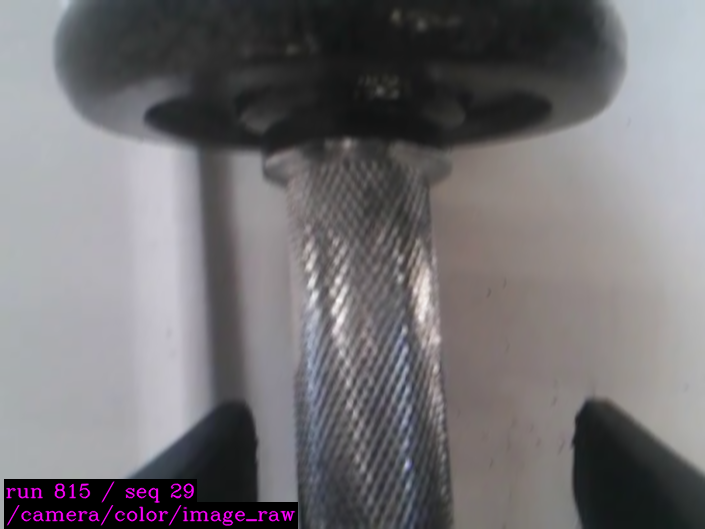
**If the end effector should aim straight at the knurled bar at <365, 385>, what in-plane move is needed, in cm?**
0.8 cm left, 2.3 cm up

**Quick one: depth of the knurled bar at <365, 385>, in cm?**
9.7 cm

